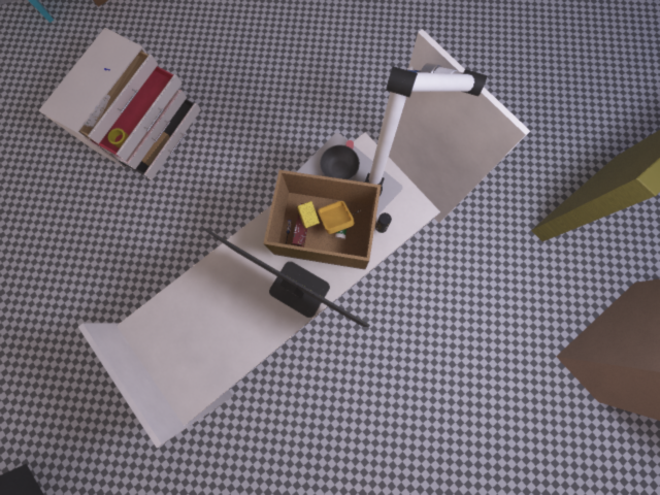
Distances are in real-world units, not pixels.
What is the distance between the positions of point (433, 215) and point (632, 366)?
1.049m

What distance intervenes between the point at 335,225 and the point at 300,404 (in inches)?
45.17

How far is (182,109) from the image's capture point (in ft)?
8.047

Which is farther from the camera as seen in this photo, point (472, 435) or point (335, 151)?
point (472, 435)

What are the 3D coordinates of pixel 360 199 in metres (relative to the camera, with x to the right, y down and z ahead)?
(0.130, -0.205, 1.552)

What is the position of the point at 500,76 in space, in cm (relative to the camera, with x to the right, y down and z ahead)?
(115.5, -115.5, 245.1)

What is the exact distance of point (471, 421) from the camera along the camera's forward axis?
201.2cm

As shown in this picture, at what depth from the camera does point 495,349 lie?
2.088 meters

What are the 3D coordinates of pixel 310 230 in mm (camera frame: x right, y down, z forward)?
(-83, -74, 1583)

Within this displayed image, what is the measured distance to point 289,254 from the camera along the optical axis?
1.483 metres

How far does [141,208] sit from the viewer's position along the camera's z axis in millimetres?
2326

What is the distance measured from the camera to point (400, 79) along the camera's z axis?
1013 mm

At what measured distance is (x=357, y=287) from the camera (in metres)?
2.184

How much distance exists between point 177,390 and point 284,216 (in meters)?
0.837

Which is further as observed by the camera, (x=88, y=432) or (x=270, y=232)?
(x=88, y=432)

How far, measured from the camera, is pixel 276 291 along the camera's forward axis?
60.09 inches

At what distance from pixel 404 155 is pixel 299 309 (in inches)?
42.25

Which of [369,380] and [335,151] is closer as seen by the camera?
[335,151]

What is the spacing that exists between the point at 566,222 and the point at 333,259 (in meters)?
1.346

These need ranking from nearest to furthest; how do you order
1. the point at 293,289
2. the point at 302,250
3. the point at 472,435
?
the point at 293,289
the point at 302,250
the point at 472,435

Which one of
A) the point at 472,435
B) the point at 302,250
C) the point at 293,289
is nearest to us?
the point at 293,289

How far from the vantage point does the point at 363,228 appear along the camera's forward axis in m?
1.579

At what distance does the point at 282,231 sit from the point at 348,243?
0.294m
